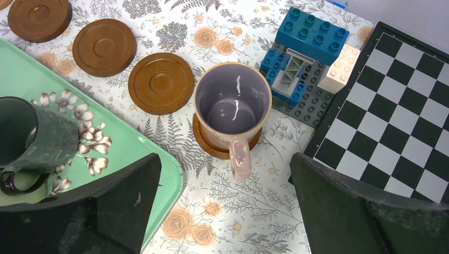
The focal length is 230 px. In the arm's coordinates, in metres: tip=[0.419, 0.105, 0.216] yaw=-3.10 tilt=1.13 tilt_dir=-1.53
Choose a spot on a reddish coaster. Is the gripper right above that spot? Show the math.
Reddish coaster: pixel (220, 153)
Spot straight below the gripper: (230, 175)
Gap right in the image ~ -0.014 m
Gap up in the image ~ 0.033 m
Image right, in the arm's axes = (cos(yaw), sin(yaw)) = (cos(-3.10), sin(-3.10)) = (-0.999, -0.042)
Image up, in the arm's axes = (-sin(yaw), cos(yaw)) = (0.042, -0.999)
Move = gap right * image right + gap up * image up = -0.014 * (-0.999, -0.042) + 0.033 * (0.042, -0.999) = (0.015, -0.032) m
New position = tip + move = (0.419, 0.105) + (0.015, -0.032) = (0.434, 0.073) m
Distance to move = sqrt(0.015**2 + (-0.032)**2) = 0.035 m
Lined up (within 0.02 m)? 0.035 >= 0.02, so no
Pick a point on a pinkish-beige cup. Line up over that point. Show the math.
Pinkish-beige cup: pixel (233, 92)
Spot straight below the gripper: (230, 175)
Gap right in the image ~ 0.007 m
Gap up in the image ~ 0.115 m
Image right, in the arm's axes = (cos(yaw), sin(yaw)) = (cos(-3.10), sin(-3.10)) = (-0.999, -0.042)
Image up, in the arm's axes = (-sin(yaw), cos(yaw)) = (0.042, -0.999)
Move = gap right * image right + gap up * image up = 0.007 * (-0.999, -0.042) + 0.115 * (0.042, -0.999) = (-0.002, -0.115) m
New position = tip + move = (0.419, 0.105) + (-0.002, -0.115) = (0.417, -0.010) m
Distance to move = sqrt((-0.002)**2 + (-0.115)**2) = 0.115 m
Already lined up (within 0.02 m)? 0.115 >= 0.02, so no
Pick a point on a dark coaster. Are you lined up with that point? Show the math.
Dark coaster: pixel (105, 44)
Spot straight below the gripper: (230, 175)
Gap right in the image ~ -0.218 m
Gap up in the image ~ 0.228 m
Image right, in the arm's axes = (cos(yaw), sin(yaw)) = (cos(-3.10), sin(-3.10)) = (-0.999, -0.042)
Image up, in the arm's axes = (-sin(yaw), cos(yaw)) = (0.042, -0.999)
Move = gap right * image right + gap up * image up = -0.218 * (-0.999, -0.042) + 0.228 * (0.042, -0.999) = (0.227, -0.219) m
New position = tip + move = (0.419, 0.105) + (0.227, -0.219) = (0.646, -0.114) m
Distance to move = sqrt(0.227**2 + (-0.219)**2) = 0.315 m
Lined up (within 0.02 m)? 0.315 >= 0.02, so no
